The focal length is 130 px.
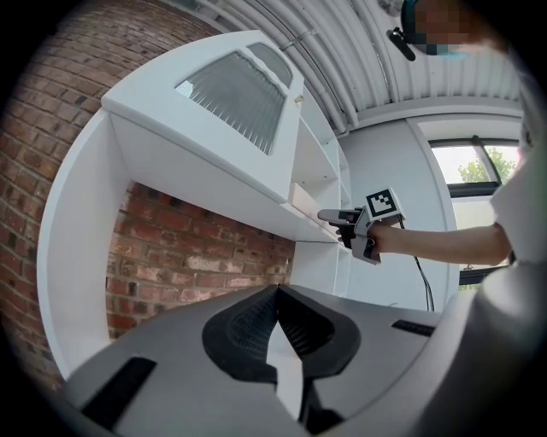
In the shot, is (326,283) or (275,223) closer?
(275,223)

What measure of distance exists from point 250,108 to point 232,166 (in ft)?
0.448

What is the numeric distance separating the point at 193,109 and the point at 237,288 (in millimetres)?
569

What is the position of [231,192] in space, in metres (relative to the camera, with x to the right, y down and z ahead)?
(-0.081, -0.049, 0.225)

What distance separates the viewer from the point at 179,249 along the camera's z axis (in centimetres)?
34.7

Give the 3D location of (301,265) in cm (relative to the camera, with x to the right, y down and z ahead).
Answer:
(12.5, 22.5, 60.8)

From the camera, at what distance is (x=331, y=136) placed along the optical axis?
0.676 metres

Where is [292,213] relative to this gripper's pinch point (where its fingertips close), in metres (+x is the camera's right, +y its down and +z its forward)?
(0.028, -0.065, 0.165)

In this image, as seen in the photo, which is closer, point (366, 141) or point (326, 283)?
point (326, 283)

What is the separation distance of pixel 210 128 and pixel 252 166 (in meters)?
0.075

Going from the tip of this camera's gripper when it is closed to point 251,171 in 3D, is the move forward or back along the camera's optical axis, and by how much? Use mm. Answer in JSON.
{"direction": "forward", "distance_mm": 66}

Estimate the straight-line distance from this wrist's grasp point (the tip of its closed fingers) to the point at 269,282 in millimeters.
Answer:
594

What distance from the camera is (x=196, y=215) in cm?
39.7

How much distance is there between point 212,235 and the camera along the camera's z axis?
1.433ft

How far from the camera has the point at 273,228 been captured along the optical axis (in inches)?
18.19

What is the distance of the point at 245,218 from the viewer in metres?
0.387

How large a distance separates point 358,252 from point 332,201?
1.235 ft

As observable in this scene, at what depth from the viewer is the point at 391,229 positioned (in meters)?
0.213

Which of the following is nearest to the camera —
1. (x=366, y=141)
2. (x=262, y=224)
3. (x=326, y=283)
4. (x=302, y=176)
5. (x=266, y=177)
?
(x=266, y=177)

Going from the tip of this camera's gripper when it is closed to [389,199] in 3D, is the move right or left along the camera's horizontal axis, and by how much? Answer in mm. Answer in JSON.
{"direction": "right", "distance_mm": 220}

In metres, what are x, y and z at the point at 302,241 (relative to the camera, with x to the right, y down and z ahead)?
(0.138, 0.116, 0.642)

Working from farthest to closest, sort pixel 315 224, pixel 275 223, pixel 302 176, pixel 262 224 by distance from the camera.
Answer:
pixel 302 176 → pixel 262 224 → pixel 275 223 → pixel 315 224

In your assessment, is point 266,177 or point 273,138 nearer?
point 266,177

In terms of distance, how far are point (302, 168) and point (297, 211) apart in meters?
0.382

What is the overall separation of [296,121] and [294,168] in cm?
31.4

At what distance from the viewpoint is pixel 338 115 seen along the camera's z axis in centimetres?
99.3

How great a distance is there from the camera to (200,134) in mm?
122
